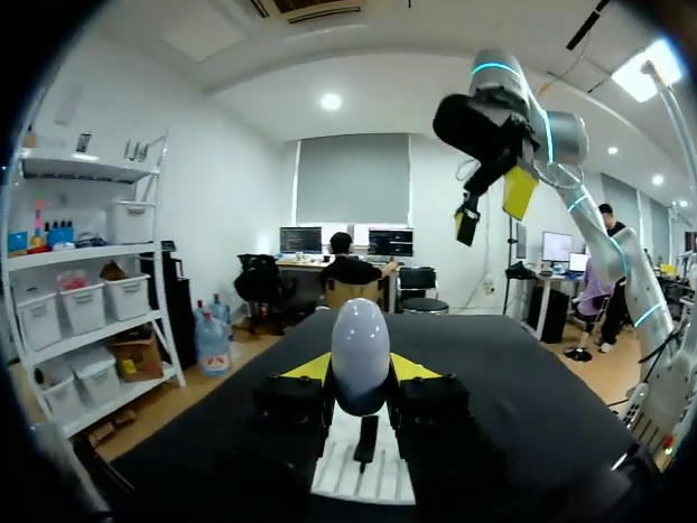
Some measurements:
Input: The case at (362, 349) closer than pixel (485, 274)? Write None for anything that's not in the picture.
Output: Yes.
